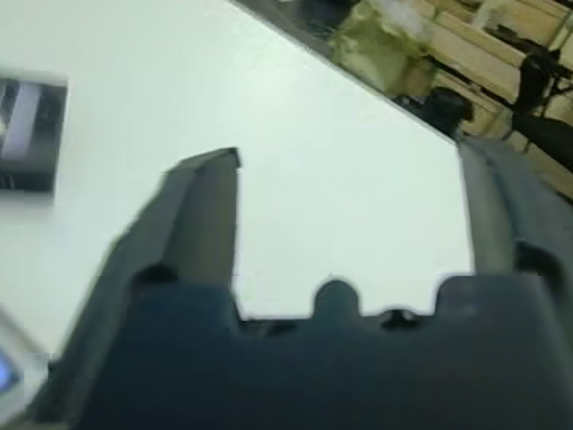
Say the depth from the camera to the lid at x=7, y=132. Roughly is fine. 32 centimeters, roughly.
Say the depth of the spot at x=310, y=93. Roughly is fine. 59 centimeters, roughly.
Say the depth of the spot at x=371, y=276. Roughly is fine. 36 centimeters, roughly.
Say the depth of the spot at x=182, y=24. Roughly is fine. 62 centimeters, roughly.
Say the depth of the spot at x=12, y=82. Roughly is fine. 36 centimeters, roughly.
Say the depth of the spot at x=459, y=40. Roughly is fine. 273 centimeters, roughly.
